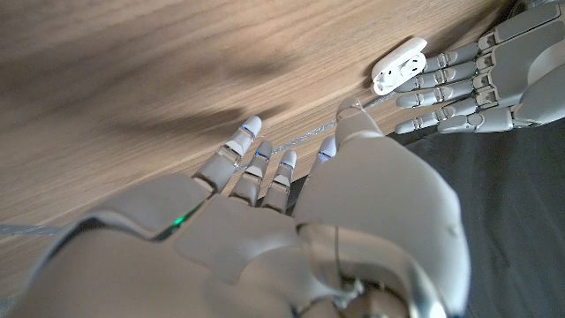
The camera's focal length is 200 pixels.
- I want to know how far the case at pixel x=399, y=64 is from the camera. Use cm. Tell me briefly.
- Close to 22.2 centimetres.
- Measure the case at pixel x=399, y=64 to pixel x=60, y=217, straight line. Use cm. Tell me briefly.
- 40.0 centimetres
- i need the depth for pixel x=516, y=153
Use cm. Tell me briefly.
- Somewhere near 62.9 centimetres.
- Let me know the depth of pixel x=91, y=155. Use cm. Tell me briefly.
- About 15.7 centimetres.
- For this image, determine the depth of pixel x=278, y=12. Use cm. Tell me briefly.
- Around 12.6 centimetres.
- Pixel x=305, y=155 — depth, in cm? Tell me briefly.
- 40.3 centimetres or so.
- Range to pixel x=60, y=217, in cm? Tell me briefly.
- Around 20.8 centimetres.
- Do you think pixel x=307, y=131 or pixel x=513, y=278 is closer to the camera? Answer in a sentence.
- I'd say pixel x=307, y=131.
